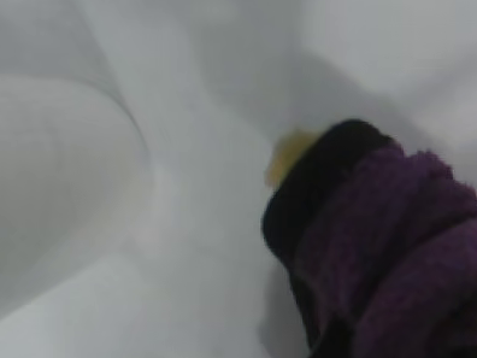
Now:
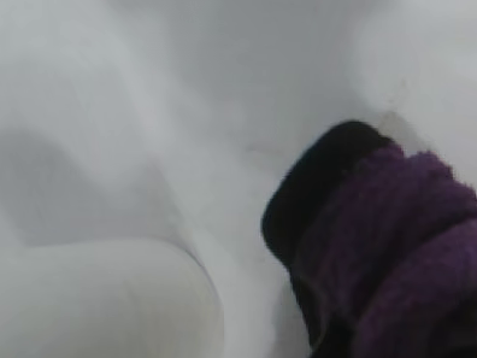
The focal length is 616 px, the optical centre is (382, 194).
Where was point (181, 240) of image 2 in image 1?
[108, 89]
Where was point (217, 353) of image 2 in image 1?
[147, 206]
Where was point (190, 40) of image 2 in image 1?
out of view
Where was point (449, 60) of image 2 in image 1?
out of view
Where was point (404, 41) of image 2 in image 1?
out of view
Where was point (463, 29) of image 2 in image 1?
out of view
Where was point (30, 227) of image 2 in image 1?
out of view
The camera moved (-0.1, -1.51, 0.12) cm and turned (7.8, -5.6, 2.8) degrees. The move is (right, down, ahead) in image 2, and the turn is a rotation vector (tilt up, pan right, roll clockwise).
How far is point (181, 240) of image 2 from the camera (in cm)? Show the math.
Match in image 1: (108, 89)
Lens distortion: small
Corrected for the turn = (108, 89) rotated by (-7.8, 5.6, -2.8) degrees = (178, 188)
Disparity in y = 188 - 240 = -52 px
Pixels from centre = 188 - 194 = -6 px
Depth = (focal length * move down - pixels from centre * move ahead) / disparity = (616 * (-1.51) - (-6) * 0.12) / (-52) = (-930.16 - (-0.72)) / (-52) = -929.44 / (-52) = 17.9 cm
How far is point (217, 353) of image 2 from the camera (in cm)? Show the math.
Match in image 1: (147, 206)
Lens distortion: small
Corrected for the turn = (147, 206) rotated by (-7.8, 5.6, -2.8) degrees = (214, 299)
Disparity in y = 299 - 353 = -54 px
Pixels from centre = 299 - 194 = 105 px
Depth = (focal length * move down - pixels from centre * move ahead) / disparity = (616 * (-1.51) - 105 * 0.12) / (-54) = (-930.16 - 12.6) / (-54) = -942.76 / (-54) = 17.5 cm
